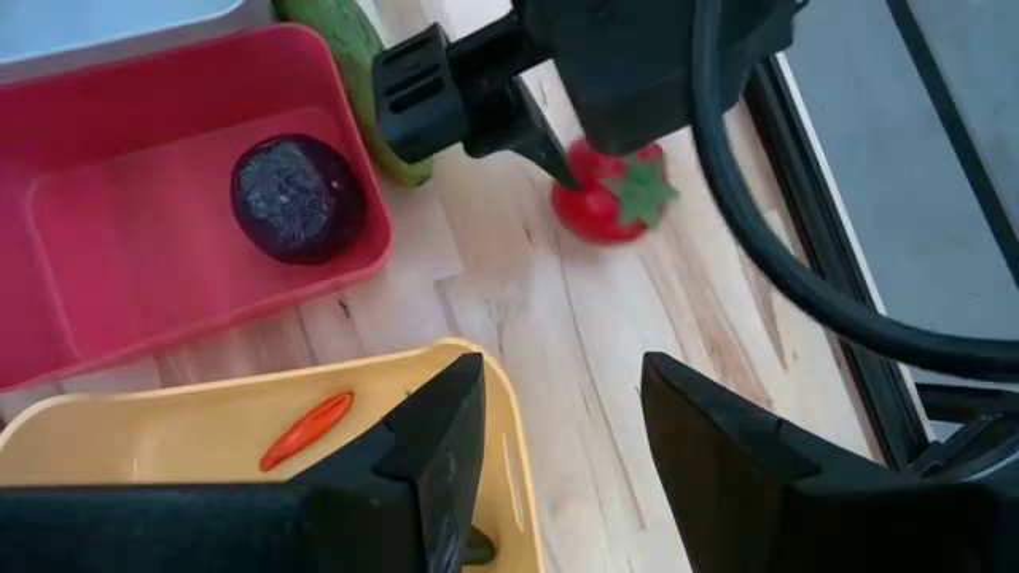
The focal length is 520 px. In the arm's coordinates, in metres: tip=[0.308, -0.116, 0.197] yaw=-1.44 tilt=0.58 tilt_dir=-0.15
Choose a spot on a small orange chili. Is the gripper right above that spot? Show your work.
Small orange chili: pixel (311, 430)
Going straight down, the gripper lands at: (474, 386)
Offset right in the picture ≈ -0.088 m
Offset up in the picture ≈ -0.024 m
Picture right, in the arm's axes = (cos(yaw), sin(yaw)) = (cos(-1.44), sin(-1.44)) = (0.130, -0.991)
Picture up, in the arm's axes = (-sin(yaw), cos(yaw)) = (0.991, 0.130)
Move = offset right × picture right + offset up × picture up = -0.088 × (0.130, -0.991) + (-0.024) × (0.991, 0.130) = (-0.035, 0.084) m
Target = tip + move = (0.308, -0.116) + (-0.035, 0.084) = (0.273, -0.032) m
Distance to move = √((-0.035)² + 0.084²) = 0.091 m
Lined up (within 0.02 m)? 0.091 ≥ 0.02, so no
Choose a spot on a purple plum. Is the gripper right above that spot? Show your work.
Purple plum: pixel (295, 198)
Going straight down, the gripper lands at: (474, 386)
Offset right in the picture ≈ -0.093 m
Offset up in the picture ≈ 0.087 m
Picture right, in the arm's axes = (cos(yaw), sin(yaw)) = (cos(-1.44), sin(-1.44)) = (0.130, -0.991)
Picture up, in the arm's axes = (-sin(yaw), cos(yaw)) = (0.991, 0.130)
Move = offset right × picture right + offset up × picture up = -0.093 × (0.130, -0.991) + 0.087 × (0.991, 0.130) = (0.074, 0.103) m
Target = tip + move = (0.308, -0.116) + (0.074, 0.103) = (0.382, -0.013) m
Distance to move = √(0.074² + 0.103²) = 0.127 m
Lined up (within 0.02 m)? 0.127 ≥ 0.02, so no
